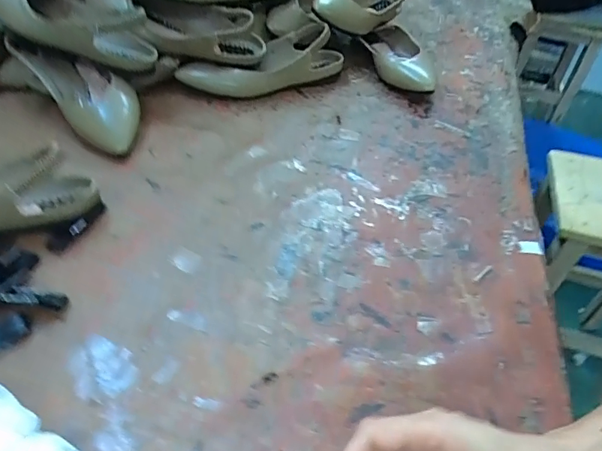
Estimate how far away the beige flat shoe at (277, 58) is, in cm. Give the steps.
Edge pixels: (176, 79), (330, 30)
Real size across the view: about 23.3 cm
Size in pixels = sqrt((330 - 176)^2 + (79 - 30)^2) = 162 px
Focal length: about 460 px
Depth = focal length * real size / size in pixels = 460 * 23.3 / 162 = 66.2 cm
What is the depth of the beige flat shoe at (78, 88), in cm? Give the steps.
Edge pixels: (4, 42), (139, 124)
Real size across the view: about 20.2 cm
Size in pixels = sqrt((139 - 4)^2 + (124 - 42)^2) = 158 px
Depth = focal length * real size / size in pixels = 460 * 20.2 / 158 = 58.8 cm
